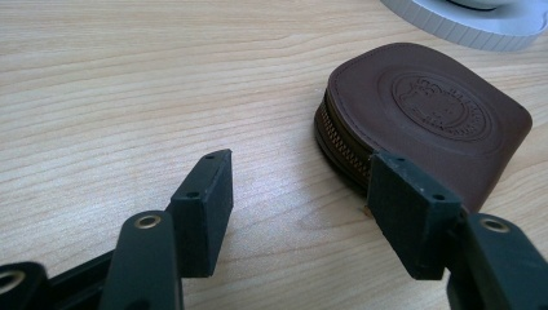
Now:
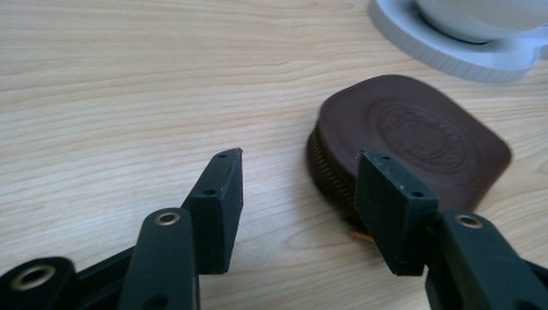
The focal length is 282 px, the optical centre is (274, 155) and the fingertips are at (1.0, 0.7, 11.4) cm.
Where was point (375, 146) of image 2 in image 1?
[390, 116]
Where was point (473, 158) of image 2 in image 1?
[494, 125]
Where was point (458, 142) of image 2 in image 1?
[476, 110]
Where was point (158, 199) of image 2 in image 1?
[160, 184]
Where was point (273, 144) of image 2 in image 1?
[278, 121]
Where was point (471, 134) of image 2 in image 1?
[489, 102]
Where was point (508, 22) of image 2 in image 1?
out of view
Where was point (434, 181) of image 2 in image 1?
[456, 150]
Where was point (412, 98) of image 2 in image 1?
[425, 67]
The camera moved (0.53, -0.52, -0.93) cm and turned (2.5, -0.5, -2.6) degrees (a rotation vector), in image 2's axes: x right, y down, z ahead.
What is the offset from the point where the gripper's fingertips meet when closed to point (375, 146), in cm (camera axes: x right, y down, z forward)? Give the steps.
Match in image 1: (390, 116)
Lens distortion: small
Corrected for the turn = (390, 116) rotated by (-2.5, 0.5, 2.6) degrees = (394, 134)
Shift in x = 394 - 375 = 19 px
Pixels from centre = 394 - 274 = 120 px
Depth = (focal length · move right - pixels from centre · move ahead) / shift = (282 · 0.53 - 120 · (-0.93)) / 19 = (149.46 - (-111.6)) / 19 = 261.06 / 19 = 13.7 cm
Right of the camera = (x - centre x) · depth / focal length = (375 - 274) · 13.7 / 282 = 4.9 cm
Down from the camera = (y - centre y) · depth / focal length = (146 - 155) · 13.7 / 282 = -0.4 cm
From the fingertips = (right, down, depth) - fingertips = (4.9, -0.4, 13.7) - (1.0, 0.7, 11.4) = (3.9, -1.1, 2.3) cm
Between the fingers? no
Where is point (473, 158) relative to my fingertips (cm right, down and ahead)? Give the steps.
Match in image 1: (494, 125)
Lens distortion: small
Corrected for the turn = (494, 125) rotated by (-2.5, 0.5, 2.6) degrees = (498, 147)
Shift in x = 498 - 473 = 25 px
Pixels from centre = 498 - 274 = 224 px
Depth = (focal length · move right - pixels from centre · move ahead) / shift = (282 · 0.53 - 224 · (-0.93)) / 25 = (149.46 - (-208.32)) / 25 = 357.78 / 25 = 14.3 cm
Right of the camera = (x - centre x) · depth / focal length = (473 - 274) · 14.3 / 282 = 10.1 cm
Down from the camera = (y - centre y) · depth / focal length = (158 - 155) · 14.3 / 282 = 0.2 cm
From the fingertips = (right, down, depth) - fingertips = (10.1, 0.2, 14.3) - (1.0, 0.7, 11.4) = (9.1, -0.5, 2.9) cm
Between the fingers? no
